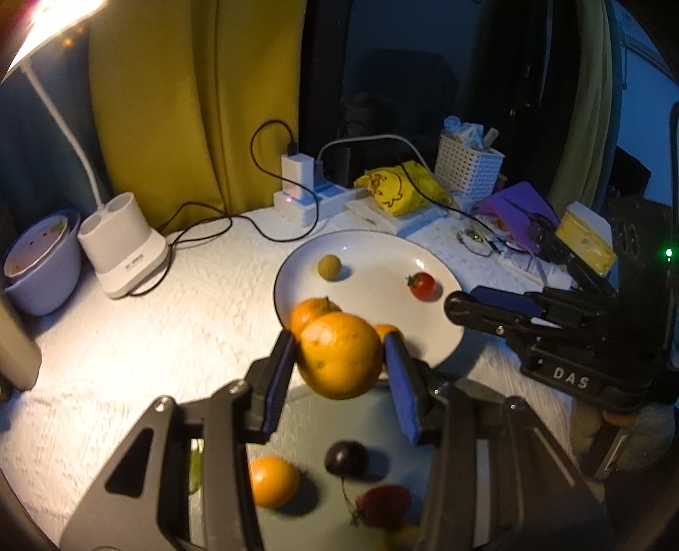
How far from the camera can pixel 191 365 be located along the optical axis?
0.599 feet

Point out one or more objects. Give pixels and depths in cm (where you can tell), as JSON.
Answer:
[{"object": "red fruit", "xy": [381, 507]}, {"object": "brownish round fruit", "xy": [329, 267], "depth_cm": 25.4}, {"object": "cherry tomato", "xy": [421, 285], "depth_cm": 24.1}, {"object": "white plate", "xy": [374, 262], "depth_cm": 28.6}, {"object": "dark cherry", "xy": [346, 458], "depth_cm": 12.6}, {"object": "grey round tray", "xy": [306, 424], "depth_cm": 16.1}]

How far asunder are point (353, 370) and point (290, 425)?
0.093m

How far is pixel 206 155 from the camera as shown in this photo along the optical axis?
0.268 meters

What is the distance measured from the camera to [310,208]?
0.334 metres

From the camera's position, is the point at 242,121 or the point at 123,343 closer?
the point at 123,343

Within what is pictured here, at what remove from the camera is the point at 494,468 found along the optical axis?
5.2 cm

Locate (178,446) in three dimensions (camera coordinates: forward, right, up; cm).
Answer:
(5.5, -4.9, -5.3)

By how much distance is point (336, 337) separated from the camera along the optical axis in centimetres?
11.0

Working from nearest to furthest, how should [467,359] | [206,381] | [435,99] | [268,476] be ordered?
[268,476] < [206,381] < [467,359] < [435,99]

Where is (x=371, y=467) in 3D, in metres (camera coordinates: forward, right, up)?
(0.139, 0.023, -0.131)

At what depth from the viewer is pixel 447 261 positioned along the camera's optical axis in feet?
1.026

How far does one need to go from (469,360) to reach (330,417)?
13.7 cm

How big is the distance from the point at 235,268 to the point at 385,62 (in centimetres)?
46.1

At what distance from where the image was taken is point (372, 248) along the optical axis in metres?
0.290

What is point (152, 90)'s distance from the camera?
6.61 inches

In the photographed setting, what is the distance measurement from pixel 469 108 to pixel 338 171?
1.934 ft

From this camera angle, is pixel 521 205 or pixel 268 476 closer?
pixel 268 476
